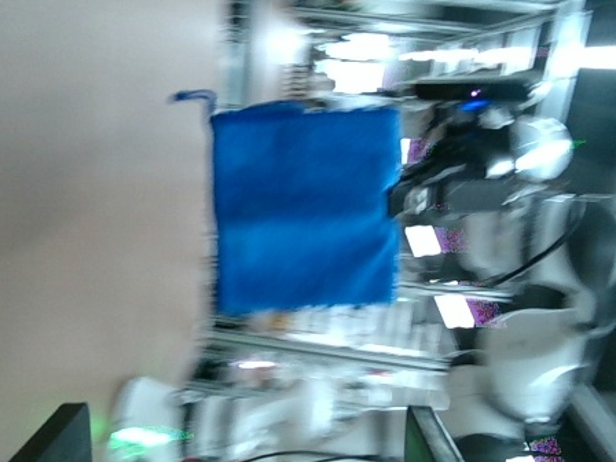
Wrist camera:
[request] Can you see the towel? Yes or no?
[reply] yes
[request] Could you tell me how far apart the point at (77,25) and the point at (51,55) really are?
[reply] They're about 78 millimeters apart.
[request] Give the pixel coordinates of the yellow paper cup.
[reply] I don't see any yellow paper cup in this image.
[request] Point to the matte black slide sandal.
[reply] There isn't a matte black slide sandal in this view.
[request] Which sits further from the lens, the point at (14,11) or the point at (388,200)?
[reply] The point at (14,11).
